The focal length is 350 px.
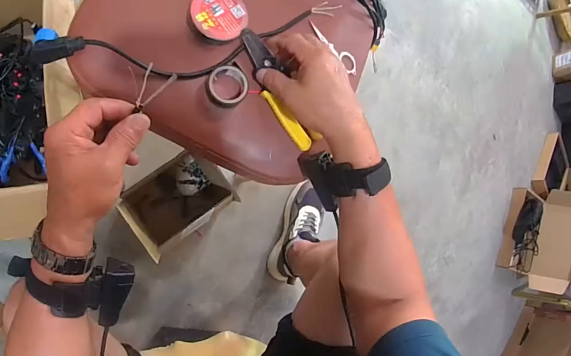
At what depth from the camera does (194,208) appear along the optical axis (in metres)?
0.85

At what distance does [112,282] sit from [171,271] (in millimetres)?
544

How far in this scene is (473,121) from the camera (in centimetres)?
125.6

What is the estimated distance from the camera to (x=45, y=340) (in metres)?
0.24

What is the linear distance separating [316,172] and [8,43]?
714 millimetres

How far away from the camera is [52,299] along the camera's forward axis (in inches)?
9.75

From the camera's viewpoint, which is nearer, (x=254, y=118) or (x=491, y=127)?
(x=254, y=118)

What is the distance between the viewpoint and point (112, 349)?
1.283 feet

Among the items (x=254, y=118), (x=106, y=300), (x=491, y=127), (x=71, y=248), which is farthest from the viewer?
(x=491, y=127)

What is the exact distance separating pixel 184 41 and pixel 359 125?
0.747 ft

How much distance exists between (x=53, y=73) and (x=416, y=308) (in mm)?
620

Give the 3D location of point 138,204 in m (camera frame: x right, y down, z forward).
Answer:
(-0.353, 0.070, 0.802)

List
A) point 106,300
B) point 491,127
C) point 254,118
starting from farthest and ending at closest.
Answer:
point 491,127
point 254,118
point 106,300

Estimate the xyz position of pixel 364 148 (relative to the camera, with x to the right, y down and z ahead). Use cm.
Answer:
(8.3, -2.9, 36.1)

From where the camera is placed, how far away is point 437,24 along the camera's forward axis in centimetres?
118.1

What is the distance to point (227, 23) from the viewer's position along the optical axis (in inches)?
15.46

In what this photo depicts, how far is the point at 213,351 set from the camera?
0.60 metres

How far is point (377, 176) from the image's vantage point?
1.188 ft

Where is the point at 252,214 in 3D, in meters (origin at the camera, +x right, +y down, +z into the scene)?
(-0.083, 0.094, 0.902)

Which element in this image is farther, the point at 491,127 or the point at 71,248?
the point at 491,127

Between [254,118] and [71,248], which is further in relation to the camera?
[254,118]

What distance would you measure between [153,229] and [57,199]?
24.39 inches

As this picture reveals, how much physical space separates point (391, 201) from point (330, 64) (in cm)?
15.9
